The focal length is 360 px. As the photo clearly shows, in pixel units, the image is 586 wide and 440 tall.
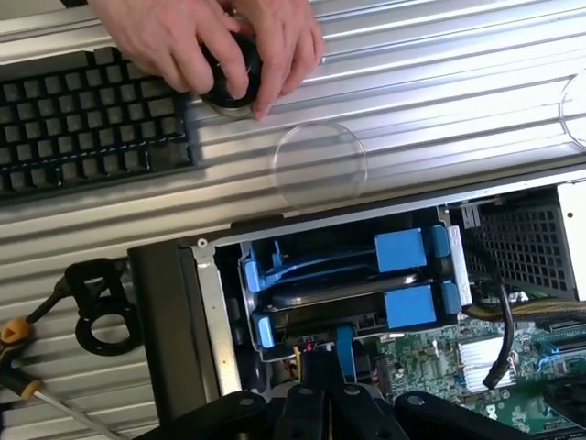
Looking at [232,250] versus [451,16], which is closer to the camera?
[232,250]

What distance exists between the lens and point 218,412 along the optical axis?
0.307 ft

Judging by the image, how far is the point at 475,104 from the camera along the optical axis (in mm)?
365

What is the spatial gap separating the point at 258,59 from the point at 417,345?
0.972 ft

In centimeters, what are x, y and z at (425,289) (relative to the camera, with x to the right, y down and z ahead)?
(7.4, 3.6, 20.0)

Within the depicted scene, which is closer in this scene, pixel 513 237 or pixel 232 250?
pixel 232 250

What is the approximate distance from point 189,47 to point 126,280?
0.221 m

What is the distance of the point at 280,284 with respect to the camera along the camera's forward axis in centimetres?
24.1

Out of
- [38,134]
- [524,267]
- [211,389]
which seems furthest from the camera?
[38,134]

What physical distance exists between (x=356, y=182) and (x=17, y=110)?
0.329 m

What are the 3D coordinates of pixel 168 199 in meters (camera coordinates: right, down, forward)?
(-0.126, -0.025, 0.364)

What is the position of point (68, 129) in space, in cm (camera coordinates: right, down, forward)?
(-20.8, -8.8, 33.2)

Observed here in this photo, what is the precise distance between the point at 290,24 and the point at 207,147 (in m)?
0.140

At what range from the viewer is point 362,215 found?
18.8cm

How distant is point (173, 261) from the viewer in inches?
7.33

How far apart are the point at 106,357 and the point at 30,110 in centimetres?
24.8

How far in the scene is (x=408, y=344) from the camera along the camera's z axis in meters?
0.338

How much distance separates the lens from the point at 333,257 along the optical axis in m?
0.224

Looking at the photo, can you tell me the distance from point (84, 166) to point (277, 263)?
0.719ft

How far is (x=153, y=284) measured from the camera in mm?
187

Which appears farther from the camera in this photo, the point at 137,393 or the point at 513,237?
the point at 137,393

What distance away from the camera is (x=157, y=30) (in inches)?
10.04

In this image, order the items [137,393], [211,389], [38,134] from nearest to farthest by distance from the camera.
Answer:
[211,389] < [38,134] < [137,393]
